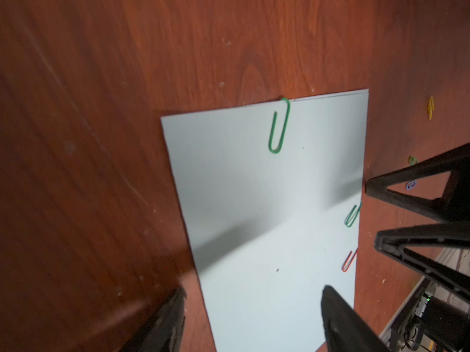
Between the green clip @ (279, 126) and the red clip @ (350, 262), which would max() with key set to pixel x return, the green clip @ (279, 126) or the red clip @ (350, 262)?
the red clip

Reading the camera's view from left to right, is the gripper reached after the red clip @ (350, 262)?
no

Starting a slow upward pan at the bottom of the picture, which would a viewer see before the other: the red clip @ (350, 262) or the green clip @ (279, 126)?
the red clip

